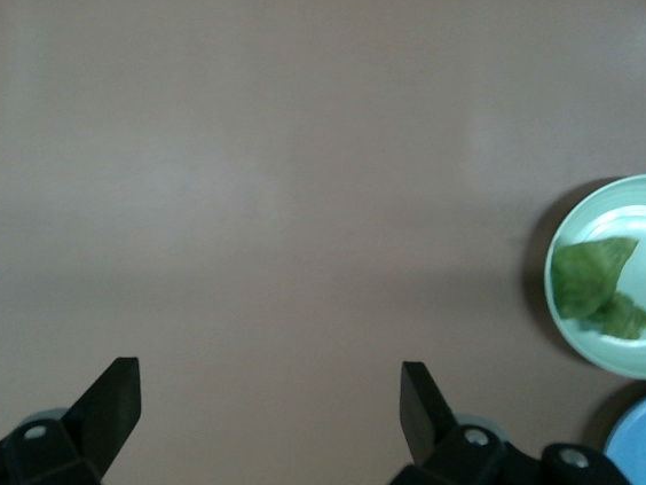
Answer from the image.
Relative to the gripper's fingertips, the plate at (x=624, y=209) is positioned 335 mm right, 43 mm up and 281 mm forward.
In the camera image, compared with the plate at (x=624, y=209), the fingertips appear lower.
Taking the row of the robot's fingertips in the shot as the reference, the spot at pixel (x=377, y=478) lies below it.
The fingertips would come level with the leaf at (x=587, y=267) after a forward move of 244 mm.
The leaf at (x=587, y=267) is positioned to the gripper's right.
